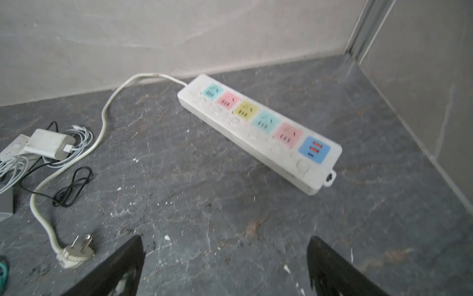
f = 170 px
The maximum extent of the white power strip is roughly 31 centimeters.
From the look of it, the white power strip is 28 centimeters from the camera.
Side to side, the width of the white power strip is about 8 centimeters.
The camera is separated from the pronged plug by 23 centimeters.
